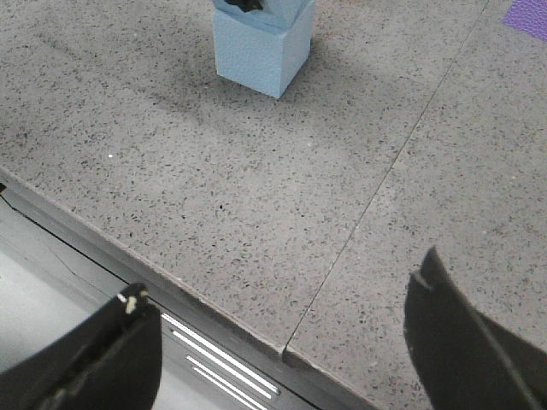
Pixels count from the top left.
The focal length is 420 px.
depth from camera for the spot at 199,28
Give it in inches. 15.4 inches.
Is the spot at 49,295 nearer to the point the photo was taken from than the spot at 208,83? no
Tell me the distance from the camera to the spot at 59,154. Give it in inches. About 12.1 inches.
